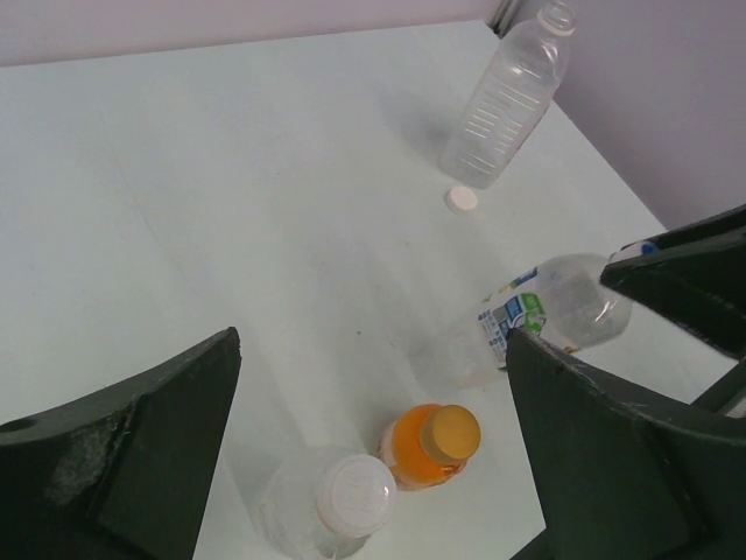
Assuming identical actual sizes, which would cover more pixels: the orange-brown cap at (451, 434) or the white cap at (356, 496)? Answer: The white cap
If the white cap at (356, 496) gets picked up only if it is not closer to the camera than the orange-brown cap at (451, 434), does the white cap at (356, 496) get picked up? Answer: No
